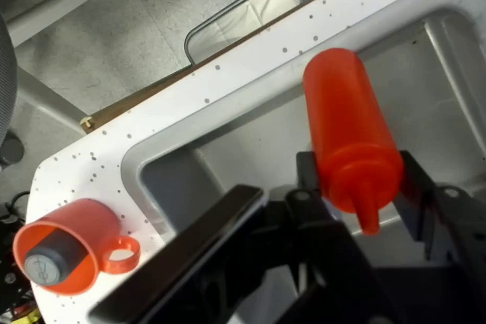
From the image, the width of the red sauce bottle @ (343,108) is estimated at 3.2 cm.
Between the sink @ (422,96) and the red sauce bottle @ (343,108), the one closer to the camera is the red sauce bottle.
